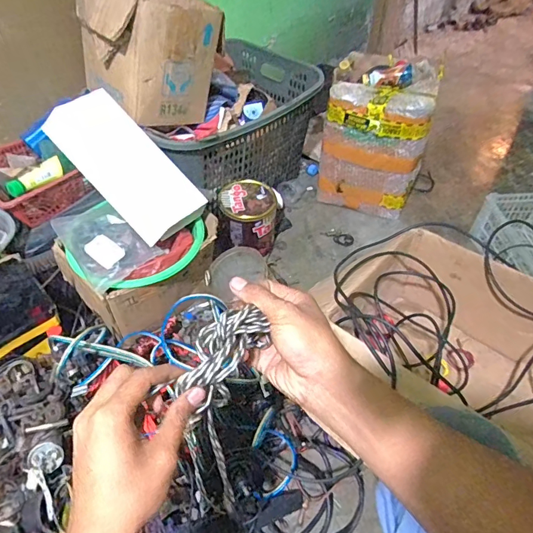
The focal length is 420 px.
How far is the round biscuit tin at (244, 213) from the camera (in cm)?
112.3
